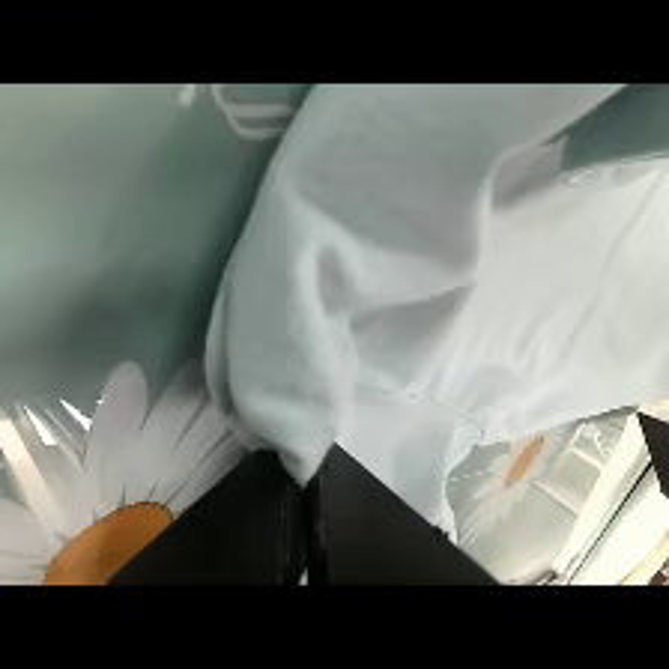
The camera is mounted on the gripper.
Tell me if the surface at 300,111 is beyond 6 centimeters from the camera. Yes
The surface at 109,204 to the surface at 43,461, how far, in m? 0.059 meters
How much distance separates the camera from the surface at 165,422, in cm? 17.7 centimeters
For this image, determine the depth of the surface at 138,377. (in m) 0.163 meters
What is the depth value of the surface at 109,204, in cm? 13.4 centimeters
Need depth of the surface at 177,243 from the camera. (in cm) 15.1 centimeters
